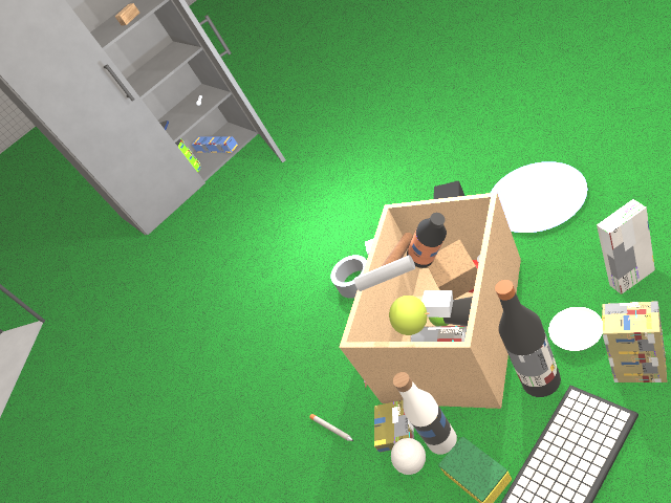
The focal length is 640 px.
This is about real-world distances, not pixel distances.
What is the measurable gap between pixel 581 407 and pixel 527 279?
0.346 meters

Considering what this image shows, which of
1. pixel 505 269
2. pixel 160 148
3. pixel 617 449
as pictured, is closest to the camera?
pixel 617 449

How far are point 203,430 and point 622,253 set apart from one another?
1014mm

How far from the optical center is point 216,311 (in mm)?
1800

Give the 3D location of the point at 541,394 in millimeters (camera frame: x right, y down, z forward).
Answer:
(395, 274, 1205)

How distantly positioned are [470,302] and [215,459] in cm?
67.7

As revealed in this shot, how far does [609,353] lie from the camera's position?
1.102 m

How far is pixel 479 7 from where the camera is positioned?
2.310m

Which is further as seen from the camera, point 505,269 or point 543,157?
point 543,157

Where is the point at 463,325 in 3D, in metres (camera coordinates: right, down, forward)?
(0.267, 0.153, 1.313)

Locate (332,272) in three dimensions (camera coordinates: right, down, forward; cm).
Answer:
(-0.6, 5.5, 162.8)

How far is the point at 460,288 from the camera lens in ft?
4.437

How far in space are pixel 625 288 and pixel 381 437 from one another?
0.582 m

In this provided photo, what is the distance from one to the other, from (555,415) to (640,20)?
4.307 feet

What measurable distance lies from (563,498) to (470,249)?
58.7 cm

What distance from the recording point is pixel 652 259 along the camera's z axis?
126.2 centimetres

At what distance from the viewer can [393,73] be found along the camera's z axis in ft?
7.398

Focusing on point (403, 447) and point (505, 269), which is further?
point (505, 269)

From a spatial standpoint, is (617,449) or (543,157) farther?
(543,157)

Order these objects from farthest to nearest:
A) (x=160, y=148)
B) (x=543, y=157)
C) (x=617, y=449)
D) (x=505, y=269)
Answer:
(x=160, y=148) > (x=543, y=157) > (x=505, y=269) > (x=617, y=449)

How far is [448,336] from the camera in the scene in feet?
4.321

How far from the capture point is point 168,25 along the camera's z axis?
2.211 meters

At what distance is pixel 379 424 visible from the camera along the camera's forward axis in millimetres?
1296
